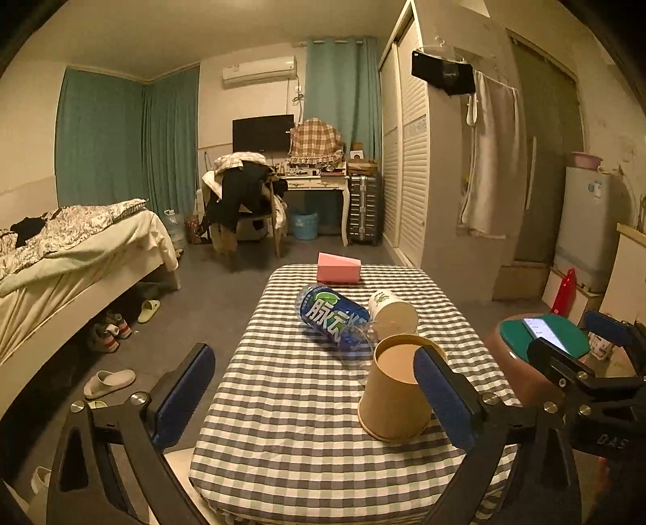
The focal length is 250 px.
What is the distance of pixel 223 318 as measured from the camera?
1.306 meters

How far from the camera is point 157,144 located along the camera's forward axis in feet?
8.546

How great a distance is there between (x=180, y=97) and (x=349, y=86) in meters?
2.206

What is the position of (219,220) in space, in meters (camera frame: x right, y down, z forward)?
(-0.724, -0.429, 1.779)

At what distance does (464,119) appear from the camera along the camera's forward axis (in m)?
0.981

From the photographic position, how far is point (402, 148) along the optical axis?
67.78 inches

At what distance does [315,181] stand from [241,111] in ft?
4.496

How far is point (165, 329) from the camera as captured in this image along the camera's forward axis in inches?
46.13

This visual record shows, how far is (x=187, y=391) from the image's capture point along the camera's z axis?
0.256ft

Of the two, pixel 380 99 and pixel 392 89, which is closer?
pixel 392 89

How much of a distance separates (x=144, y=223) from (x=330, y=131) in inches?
80.94

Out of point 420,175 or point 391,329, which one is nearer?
point 391,329

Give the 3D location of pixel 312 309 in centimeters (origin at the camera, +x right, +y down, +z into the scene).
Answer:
(-0.2, 5.0, 36.3)

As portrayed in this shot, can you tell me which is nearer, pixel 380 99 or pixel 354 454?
pixel 354 454

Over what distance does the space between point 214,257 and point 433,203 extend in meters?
1.924

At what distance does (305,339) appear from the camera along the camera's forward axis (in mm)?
371

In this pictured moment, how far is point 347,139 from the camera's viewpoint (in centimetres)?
241.1
